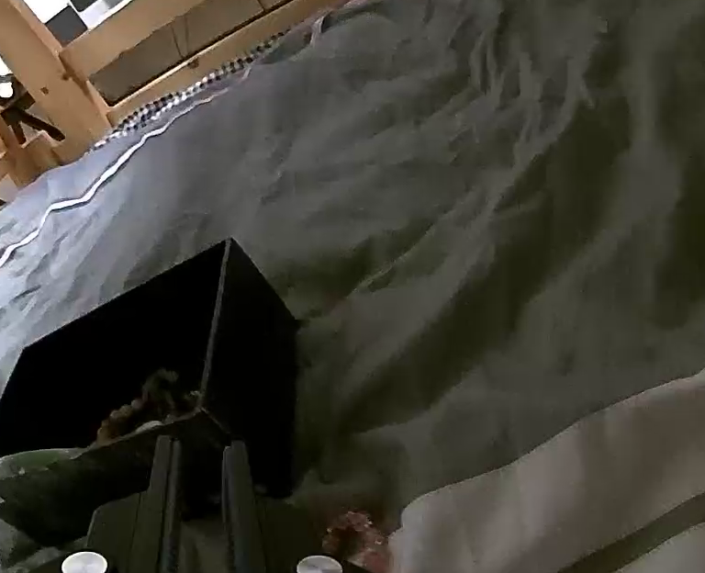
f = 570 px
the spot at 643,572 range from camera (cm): 14
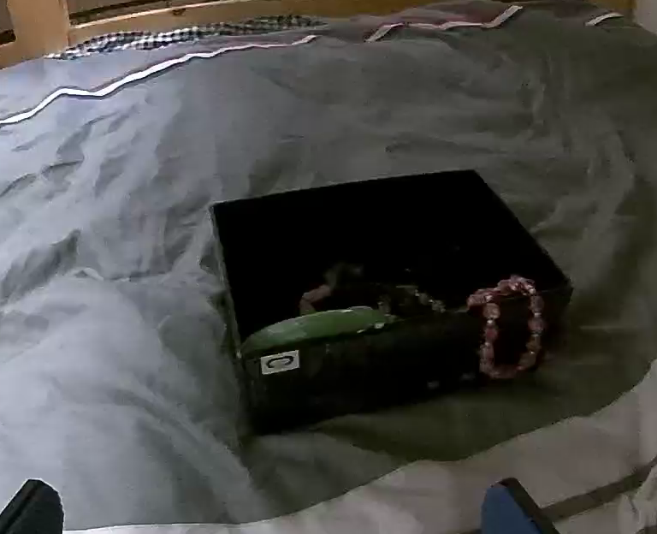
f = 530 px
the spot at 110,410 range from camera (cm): 24
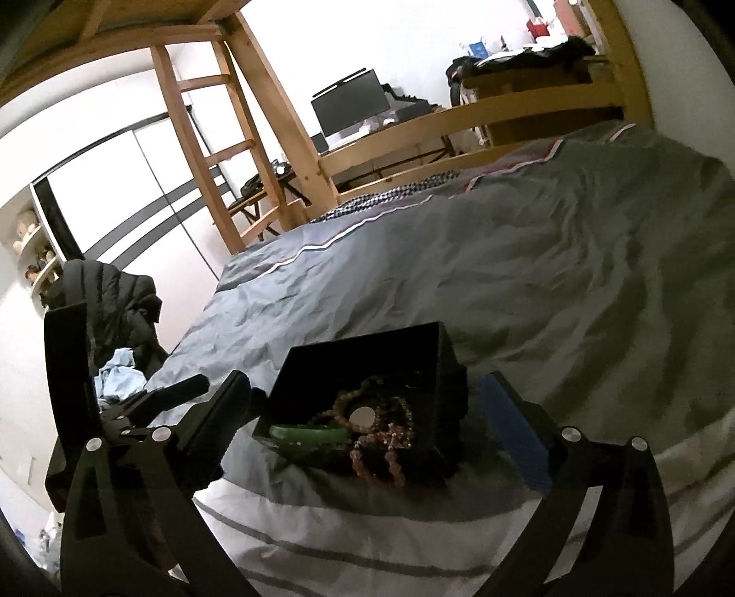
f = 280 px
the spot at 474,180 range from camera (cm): 45
